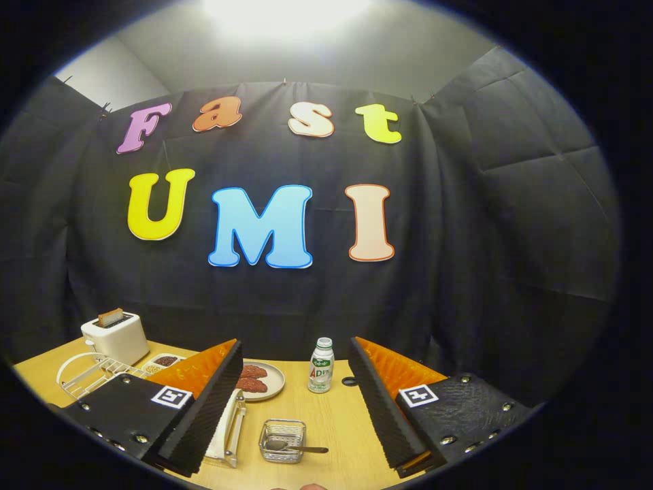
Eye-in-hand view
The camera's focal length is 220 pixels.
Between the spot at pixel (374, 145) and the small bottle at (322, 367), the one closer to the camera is the small bottle at (322, 367).
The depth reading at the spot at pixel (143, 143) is 0.63 meters.
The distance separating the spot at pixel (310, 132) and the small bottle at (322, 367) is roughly 0.88 meters.
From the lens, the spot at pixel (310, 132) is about 0.76 meters away.
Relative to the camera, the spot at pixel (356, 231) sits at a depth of 0.74 meters.
